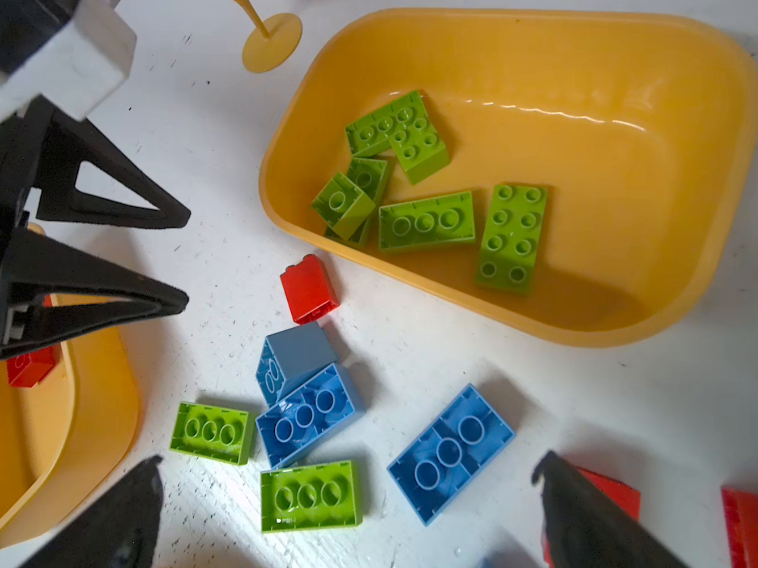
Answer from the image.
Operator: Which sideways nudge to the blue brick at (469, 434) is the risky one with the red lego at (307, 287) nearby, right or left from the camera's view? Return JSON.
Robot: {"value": "left"}
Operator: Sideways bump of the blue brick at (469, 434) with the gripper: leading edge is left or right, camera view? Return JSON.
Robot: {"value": "right"}
